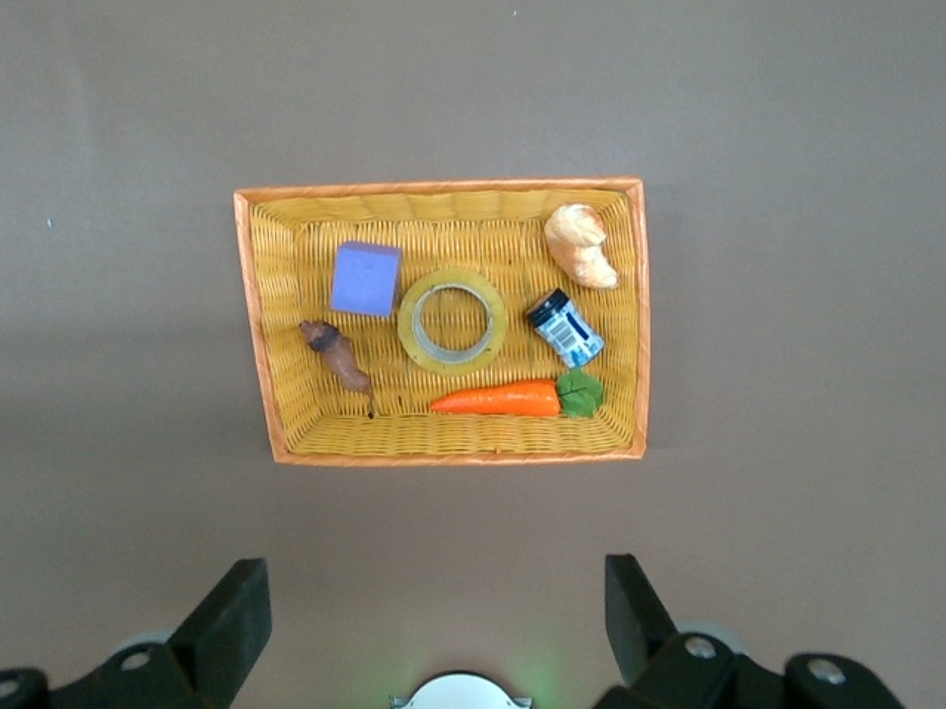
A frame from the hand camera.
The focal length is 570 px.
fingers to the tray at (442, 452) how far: ~0.444 m
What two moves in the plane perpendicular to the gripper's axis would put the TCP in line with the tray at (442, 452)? 0.021 m to the left / 0.092 m down
